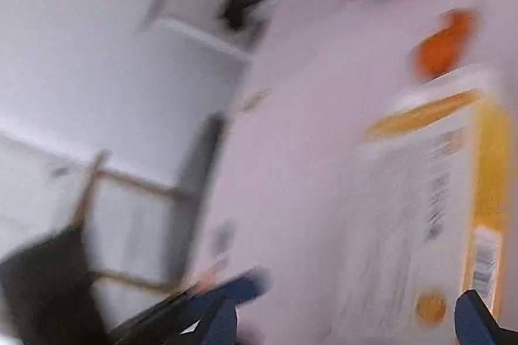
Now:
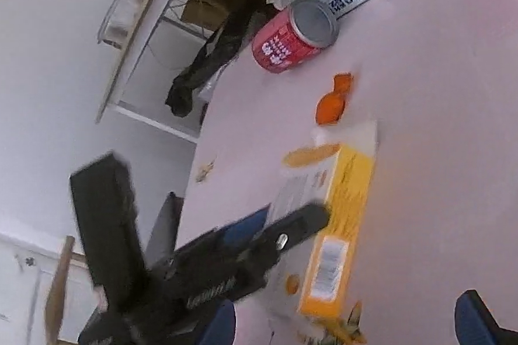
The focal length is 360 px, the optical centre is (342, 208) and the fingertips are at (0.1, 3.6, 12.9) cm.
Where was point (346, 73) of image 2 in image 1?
[463, 9]
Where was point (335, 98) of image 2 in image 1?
[448, 40]
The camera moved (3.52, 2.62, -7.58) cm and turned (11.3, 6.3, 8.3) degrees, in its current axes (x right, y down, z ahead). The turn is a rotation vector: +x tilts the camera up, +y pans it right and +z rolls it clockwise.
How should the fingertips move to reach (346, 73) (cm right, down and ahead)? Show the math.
Same point in image 1: (463, 9)
Lens distortion: too large to triangulate
Depth by eye ≈ 31.0 cm
Right of the camera ≈ 0.4 cm
Down from the camera ≈ -12.3 cm
Offset = (right, down, depth) - fingertips = (0.4, -12.3, 31.0) - (0.1, 3.6, 12.9) = (0.3, -15.9, 18.1) cm
Between the fingers? no
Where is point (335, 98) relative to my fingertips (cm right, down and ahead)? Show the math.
Same point in image 1: (448, 40)
Lens distortion: too large to triangulate
Depth by eye ≈ 30.2 cm
Right of the camera ≈ -0.6 cm
Down from the camera ≈ -9.5 cm
Offset = (right, down, depth) - fingertips = (-0.6, -9.5, 30.2) - (0.1, 3.6, 12.9) = (-0.7, -13.1, 17.3) cm
Between the fingers? no
